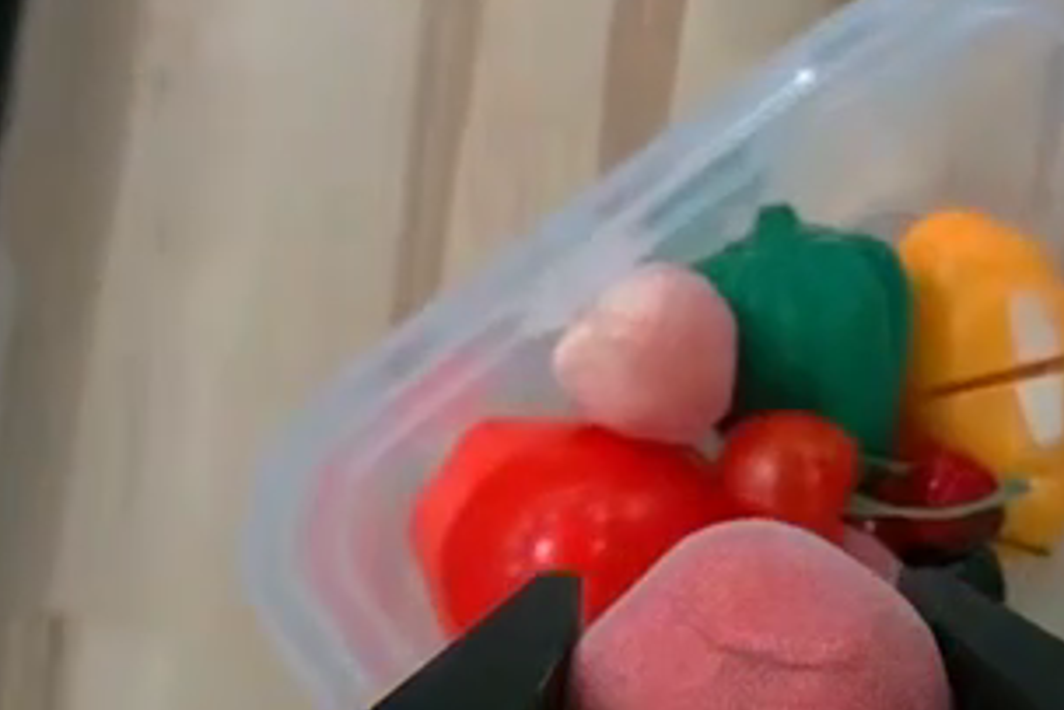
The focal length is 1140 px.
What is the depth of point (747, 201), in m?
0.252
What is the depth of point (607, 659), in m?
0.087
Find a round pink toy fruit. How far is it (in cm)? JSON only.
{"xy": [761, 690], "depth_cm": 8.2}
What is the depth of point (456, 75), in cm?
24.8
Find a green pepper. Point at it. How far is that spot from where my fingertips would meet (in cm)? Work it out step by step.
Where the fingertips would meet: pixel (760, 633), depth ≈ 11.0 cm
Green pepper: pixel (813, 288), depth ≈ 20.9 cm
Ahead = object depth - fingertip depth = 20.9 - 11.0 = 9.9 cm
Right of the fingertips ≈ 1.9 cm
Down from the fingertips ≈ -4.6 cm
Distance = sqrt(ahead^2 + right^2 + down^2) = sqrt(9.9^2 + 1.9^2 + (-4.6)^2) = 11.1 cm
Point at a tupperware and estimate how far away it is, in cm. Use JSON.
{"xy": [1048, 85], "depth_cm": 25.9}
